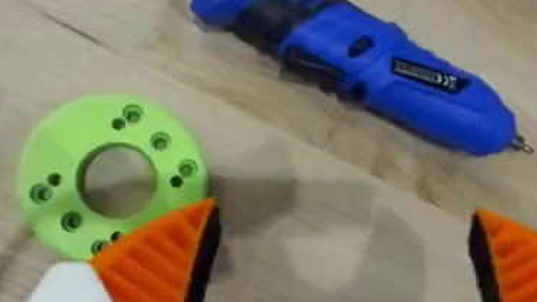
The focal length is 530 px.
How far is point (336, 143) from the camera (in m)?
0.327
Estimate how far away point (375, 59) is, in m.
0.290
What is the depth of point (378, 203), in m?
0.335
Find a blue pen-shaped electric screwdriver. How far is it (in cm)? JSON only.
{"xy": [345, 50], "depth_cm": 28.8}
